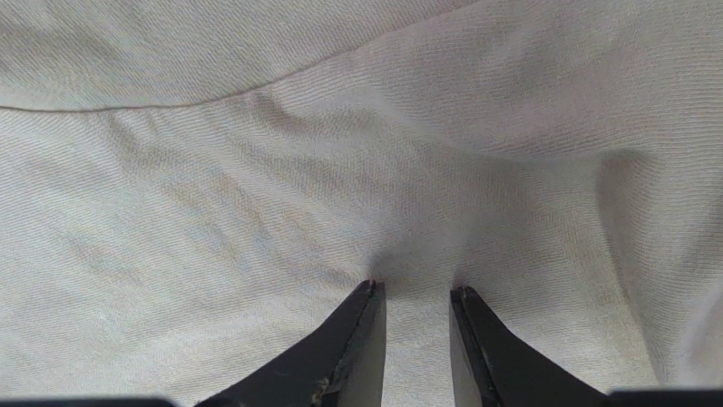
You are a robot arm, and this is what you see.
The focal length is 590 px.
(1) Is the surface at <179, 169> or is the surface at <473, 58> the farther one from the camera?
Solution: surface at <179, 169>
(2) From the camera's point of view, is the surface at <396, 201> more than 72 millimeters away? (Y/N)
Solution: Y
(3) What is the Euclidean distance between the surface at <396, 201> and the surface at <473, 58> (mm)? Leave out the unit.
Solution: 39
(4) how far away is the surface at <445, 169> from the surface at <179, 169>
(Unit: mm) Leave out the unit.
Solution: 65
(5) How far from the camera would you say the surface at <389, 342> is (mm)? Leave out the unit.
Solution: 161
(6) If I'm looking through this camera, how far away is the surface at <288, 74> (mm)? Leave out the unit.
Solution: 129
